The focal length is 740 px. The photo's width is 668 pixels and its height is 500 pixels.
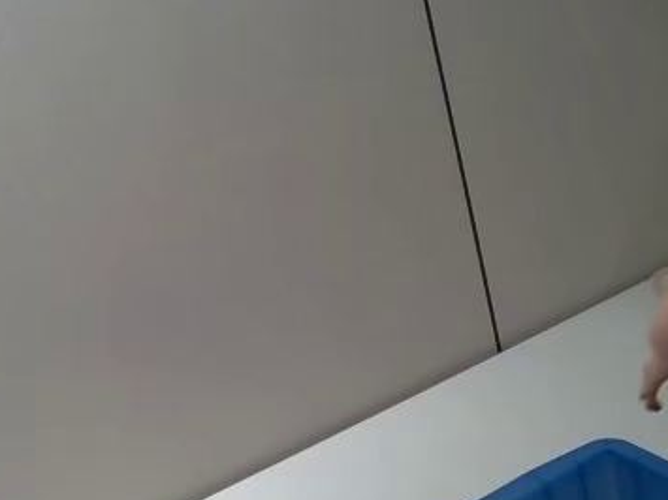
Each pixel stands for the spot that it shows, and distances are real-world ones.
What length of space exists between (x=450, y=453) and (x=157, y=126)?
0.316m

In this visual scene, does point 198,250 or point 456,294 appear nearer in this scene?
point 198,250

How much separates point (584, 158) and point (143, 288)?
418 mm

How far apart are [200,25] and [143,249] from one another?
0.535ft

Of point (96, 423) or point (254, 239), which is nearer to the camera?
point (96, 423)

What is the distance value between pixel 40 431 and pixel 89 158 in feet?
0.642

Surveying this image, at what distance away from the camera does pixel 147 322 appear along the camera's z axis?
0.534 metres

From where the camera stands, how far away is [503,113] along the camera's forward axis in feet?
2.146

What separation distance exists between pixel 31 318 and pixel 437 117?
1.169 ft

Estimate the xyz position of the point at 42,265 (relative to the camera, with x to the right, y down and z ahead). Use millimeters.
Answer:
(-200, 11, 496)

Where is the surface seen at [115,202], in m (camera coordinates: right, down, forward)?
(-0.153, -0.034, 0.514)

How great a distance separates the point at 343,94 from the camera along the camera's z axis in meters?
0.585

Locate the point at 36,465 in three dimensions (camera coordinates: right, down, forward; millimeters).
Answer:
(-213, 154, 507)

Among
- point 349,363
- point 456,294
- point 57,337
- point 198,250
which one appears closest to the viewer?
point 57,337

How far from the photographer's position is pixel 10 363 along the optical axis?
49.2 centimetres

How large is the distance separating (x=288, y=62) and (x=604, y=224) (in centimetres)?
35.0

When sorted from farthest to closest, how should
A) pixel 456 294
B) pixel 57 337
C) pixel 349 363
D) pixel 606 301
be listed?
pixel 606 301 → pixel 456 294 → pixel 349 363 → pixel 57 337

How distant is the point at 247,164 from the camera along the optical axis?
556 mm

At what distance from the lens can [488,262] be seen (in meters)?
0.669

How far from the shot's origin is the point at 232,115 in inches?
21.53

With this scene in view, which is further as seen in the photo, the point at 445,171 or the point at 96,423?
the point at 445,171

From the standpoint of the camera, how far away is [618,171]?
71.9 cm

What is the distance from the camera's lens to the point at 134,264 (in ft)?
1.723
